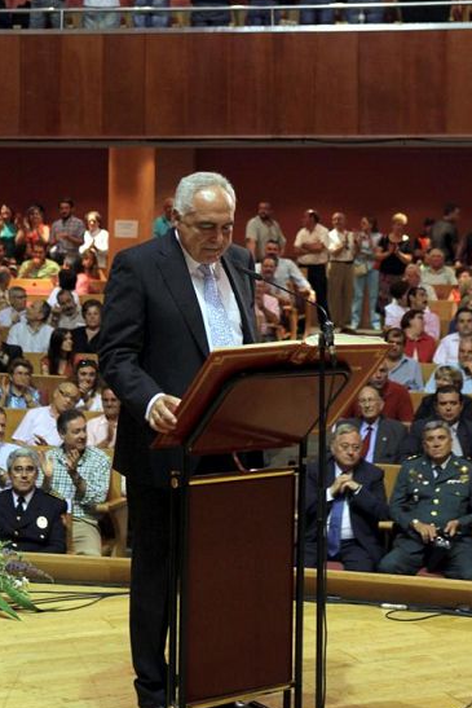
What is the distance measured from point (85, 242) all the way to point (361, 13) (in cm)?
328

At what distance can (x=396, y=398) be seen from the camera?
6916 millimetres

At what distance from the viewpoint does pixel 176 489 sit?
3179 mm

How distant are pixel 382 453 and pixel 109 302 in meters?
3.05

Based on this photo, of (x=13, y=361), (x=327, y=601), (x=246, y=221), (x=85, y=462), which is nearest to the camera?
(x=327, y=601)

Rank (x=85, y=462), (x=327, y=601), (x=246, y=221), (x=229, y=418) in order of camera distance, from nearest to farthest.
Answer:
(x=229, y=418), (x=327, y=601), (x=85, y=462), (x=246, y=221)

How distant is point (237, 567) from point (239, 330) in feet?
1.83

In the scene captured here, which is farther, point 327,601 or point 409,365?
point 409,365

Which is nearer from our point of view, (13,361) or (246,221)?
(13,361)

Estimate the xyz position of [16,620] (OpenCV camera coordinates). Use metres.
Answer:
(-0.66, 0.79, 4.24)

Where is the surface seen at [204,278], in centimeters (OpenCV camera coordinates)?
(-7, -18, 335)

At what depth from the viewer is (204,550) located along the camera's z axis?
126 inches

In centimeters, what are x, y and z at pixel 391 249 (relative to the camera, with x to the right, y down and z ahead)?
(124, -84, 1130)

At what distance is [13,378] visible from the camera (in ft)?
23.9

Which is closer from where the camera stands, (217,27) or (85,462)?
(85,462)

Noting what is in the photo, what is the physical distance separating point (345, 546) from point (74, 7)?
625 centimetres

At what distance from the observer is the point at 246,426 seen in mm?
3082

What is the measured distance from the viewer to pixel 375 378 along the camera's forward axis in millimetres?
6834

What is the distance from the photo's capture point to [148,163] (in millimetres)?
11768

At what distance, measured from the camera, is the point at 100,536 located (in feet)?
18.6

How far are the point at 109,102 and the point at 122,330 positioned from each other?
23.2 feet

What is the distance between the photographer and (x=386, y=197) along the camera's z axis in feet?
48.5

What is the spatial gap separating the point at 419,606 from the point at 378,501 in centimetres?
86
